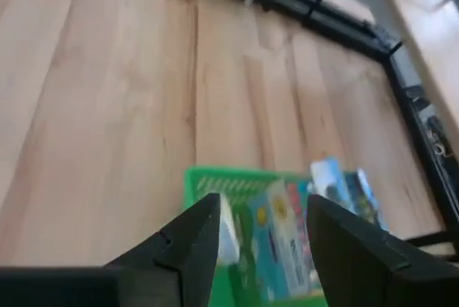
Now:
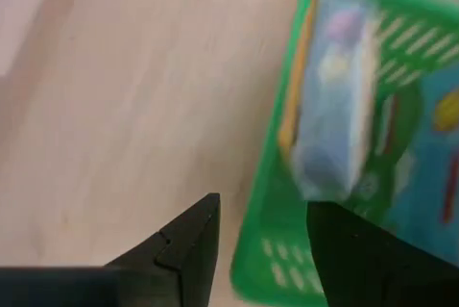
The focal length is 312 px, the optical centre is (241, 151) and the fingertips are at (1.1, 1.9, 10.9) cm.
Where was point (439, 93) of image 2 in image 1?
[255, 208]
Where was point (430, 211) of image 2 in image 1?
[270, 259]
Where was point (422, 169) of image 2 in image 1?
[261, 243]
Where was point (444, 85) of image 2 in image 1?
[257, 206]
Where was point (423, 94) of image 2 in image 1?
[250, 209]
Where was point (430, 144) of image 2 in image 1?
[260, 231]
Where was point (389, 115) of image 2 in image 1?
[239, 222]
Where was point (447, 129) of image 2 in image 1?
[263, 223]
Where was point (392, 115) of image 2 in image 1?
[240, 223]
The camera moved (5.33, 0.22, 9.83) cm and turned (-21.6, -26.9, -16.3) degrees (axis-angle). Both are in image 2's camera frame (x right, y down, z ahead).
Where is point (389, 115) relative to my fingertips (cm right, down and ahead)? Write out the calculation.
Match in image 1: (239, 222)
Lens distortion: small
Without the rotation = (239, 222) rotated by (21.6, 26.9, 16.3) degrees = (390, 122)
Shift in y = 122 - 115 = 7 px, too small to triangulate
Estimated depth: about 12.9 cm
Right of the camera = (x - centre x) * depth / focal length = (389 - 241) * 12.9 / 312 = 6.1 cm
Down from the camera = (y - centre y) * depth / focal length = (115 - 151) * 12.9 / 312 = -1.5 cm
From the fingertips = (right, down, depth) - fingertips = (6.1, -1.5, 12.9) - (1.1, 1.9, 10.9) = (5.0, -3.4, 2.0) cm
Between the fingers? no
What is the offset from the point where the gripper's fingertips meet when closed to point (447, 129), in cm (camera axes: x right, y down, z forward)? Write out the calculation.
Match in image 1: (263, 223)
Lens distortion: too large to triangulate
Estimated depth: about 9.4 cm
Right of the camera = (x - centre x) * depth / focal length = (447 - 241) * 9.4 / 312 = 6.2 cm
Down from the camera = (y - centre y) * depth / focal length = (129 - 151) * 9.4 / 312 = -0.7 cm
From the fingertips = (right, down, depth) - fingertips = (6.2, -0.7, 9.4) - (1.1, 1.9, 10.9) = (5.1, -2.6, -1.5) cm
Between the fingers? no
